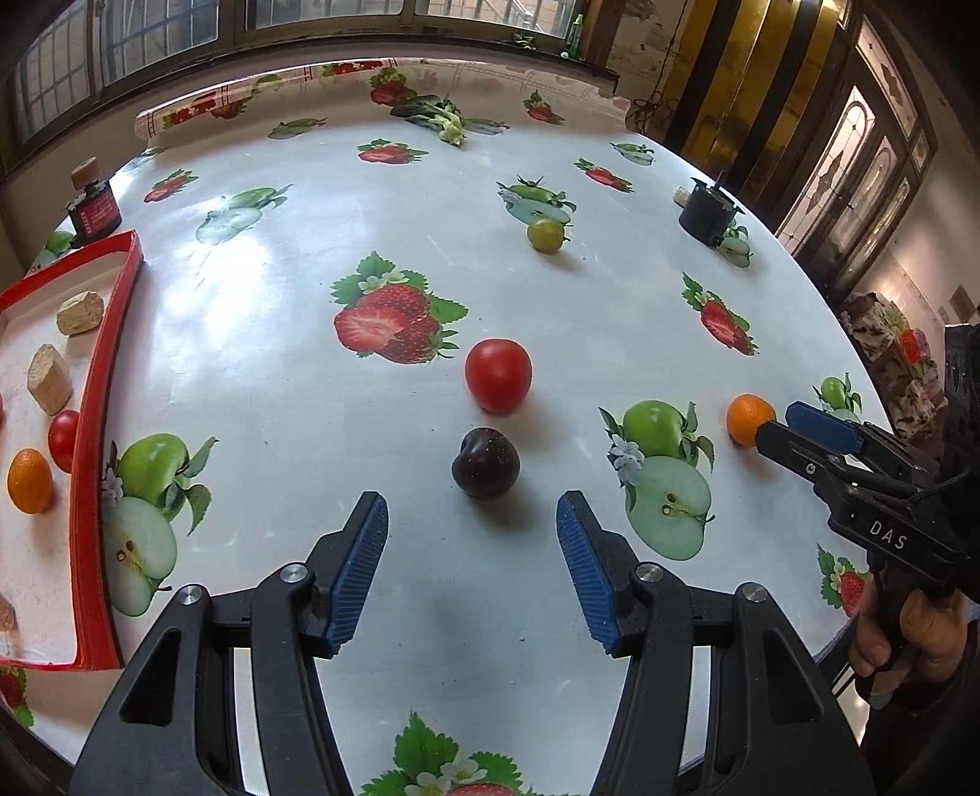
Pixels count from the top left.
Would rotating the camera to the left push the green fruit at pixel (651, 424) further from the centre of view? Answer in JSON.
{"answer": "yes"}
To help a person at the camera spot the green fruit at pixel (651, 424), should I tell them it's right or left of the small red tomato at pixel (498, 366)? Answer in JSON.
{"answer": "right"}
